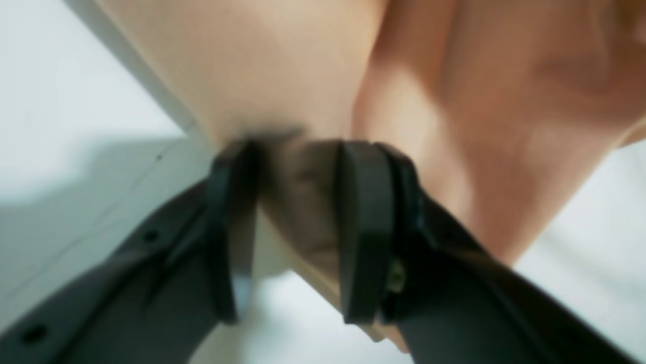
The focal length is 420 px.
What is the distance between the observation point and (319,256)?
0.377 ft

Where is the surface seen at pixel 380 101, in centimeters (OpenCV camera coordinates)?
(1.6, -2.3, 12.4)

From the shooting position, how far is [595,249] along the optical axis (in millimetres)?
183

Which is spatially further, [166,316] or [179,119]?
[179,119]

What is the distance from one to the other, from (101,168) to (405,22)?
3.70 inches

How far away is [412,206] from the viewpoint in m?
0.086

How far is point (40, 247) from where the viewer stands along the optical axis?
99 millimetres

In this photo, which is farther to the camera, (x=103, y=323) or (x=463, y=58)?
(x=463, y=58)

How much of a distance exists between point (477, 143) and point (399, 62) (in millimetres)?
36

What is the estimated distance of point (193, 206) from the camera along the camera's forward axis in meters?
0.088

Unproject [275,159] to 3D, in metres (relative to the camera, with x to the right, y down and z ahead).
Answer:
(-0.013, -0.006, 0.110)

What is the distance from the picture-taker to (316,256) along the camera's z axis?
0.115 m

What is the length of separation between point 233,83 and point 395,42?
0.051 meters

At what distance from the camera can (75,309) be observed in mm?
60

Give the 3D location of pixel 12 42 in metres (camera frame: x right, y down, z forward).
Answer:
(-0.074, -0.033, 0.098)

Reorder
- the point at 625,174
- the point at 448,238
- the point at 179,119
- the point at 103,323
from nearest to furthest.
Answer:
the point at 103,323 → the point at 448,238 → the point at 179,119 → the point at 625,174

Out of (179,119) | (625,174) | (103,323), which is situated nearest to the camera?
(103,323)

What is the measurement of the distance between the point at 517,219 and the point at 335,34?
0.269 ft

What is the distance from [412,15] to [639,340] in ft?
0.585

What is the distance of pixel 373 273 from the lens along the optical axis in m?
0.084

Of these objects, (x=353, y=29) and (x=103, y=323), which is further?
(x=353, y=29)

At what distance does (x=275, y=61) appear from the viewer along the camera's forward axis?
0.357ft
